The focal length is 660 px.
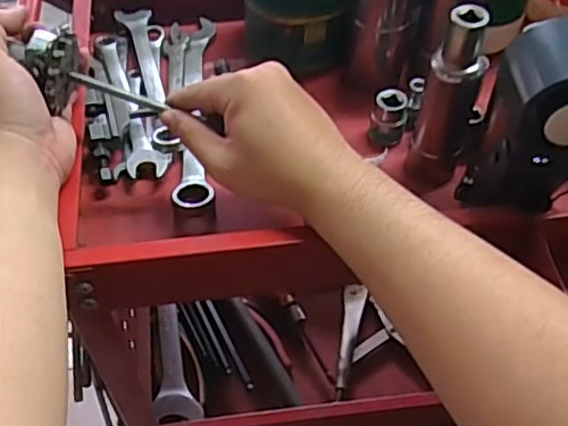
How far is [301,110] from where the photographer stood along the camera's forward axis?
43.8cm

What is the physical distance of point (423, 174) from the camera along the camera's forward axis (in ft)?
1.831

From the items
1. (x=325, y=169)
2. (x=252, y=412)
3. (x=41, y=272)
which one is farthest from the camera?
(x=252, y=412)

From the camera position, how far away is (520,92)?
0.389 m

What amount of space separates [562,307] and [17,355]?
0.265 metres

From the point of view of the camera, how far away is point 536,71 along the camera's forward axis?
0.388m

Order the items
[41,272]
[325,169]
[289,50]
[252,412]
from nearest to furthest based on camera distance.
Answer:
[41,272] → [325,169] → [289,50] → [252,412]

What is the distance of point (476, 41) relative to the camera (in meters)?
0.464

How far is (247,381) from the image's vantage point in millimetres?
713

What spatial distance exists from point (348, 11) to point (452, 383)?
37.2cm

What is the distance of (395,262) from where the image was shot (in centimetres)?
37.2

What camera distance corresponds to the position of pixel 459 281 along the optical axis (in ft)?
1.144

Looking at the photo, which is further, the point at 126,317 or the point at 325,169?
the point at 126,317

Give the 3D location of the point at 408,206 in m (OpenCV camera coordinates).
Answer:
(0.071, -0.004, 0.387)

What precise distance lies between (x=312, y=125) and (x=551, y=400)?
8.65 inches

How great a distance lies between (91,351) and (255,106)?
0.232m

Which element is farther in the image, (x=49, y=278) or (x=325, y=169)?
(x=325, y=169)

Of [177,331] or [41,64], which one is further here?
[177,331]

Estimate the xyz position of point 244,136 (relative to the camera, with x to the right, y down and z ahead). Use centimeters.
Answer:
(-2.6, -4.9, 42.8)

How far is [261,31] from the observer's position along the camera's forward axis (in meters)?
0.621

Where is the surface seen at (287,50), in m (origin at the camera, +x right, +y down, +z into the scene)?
(0.002, -0.149, 0.619)

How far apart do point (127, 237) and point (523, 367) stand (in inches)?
12.16

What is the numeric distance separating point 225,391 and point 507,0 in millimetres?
483
